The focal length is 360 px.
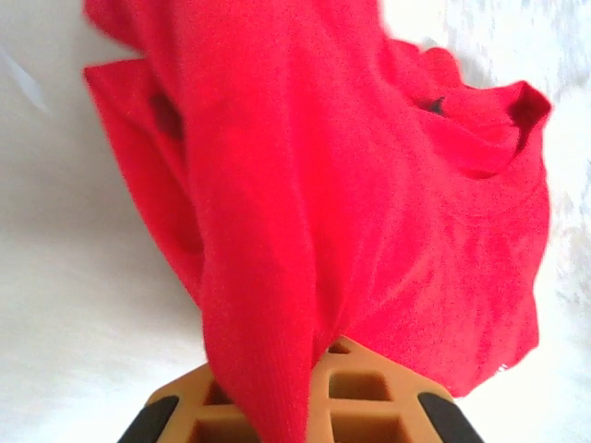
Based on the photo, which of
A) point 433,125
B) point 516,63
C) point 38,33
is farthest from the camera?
point 516,63

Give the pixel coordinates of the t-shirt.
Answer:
[369,185]

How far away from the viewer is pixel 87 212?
0.12m

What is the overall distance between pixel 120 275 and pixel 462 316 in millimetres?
173

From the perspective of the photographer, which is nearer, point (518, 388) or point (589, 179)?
point (518, 388)

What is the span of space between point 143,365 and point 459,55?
250 millimetres

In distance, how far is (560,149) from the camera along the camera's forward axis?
32.9 centimetres

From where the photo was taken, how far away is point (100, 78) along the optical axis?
11.4 centimetres

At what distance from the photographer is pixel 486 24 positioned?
0.25 meters

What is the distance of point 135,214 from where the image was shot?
0.13 metres

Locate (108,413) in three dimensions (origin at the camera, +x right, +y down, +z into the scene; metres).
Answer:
(-0.068, 0.072, 0.132)

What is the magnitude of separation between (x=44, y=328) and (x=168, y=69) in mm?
94

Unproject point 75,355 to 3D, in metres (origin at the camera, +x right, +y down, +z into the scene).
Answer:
(-0.076, 0.048, 0.124)

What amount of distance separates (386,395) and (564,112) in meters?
0.37

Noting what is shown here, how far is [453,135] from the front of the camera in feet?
0.61

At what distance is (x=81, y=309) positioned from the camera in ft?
0.41

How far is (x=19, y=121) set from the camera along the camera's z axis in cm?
11.1

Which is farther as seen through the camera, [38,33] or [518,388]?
[518,388]
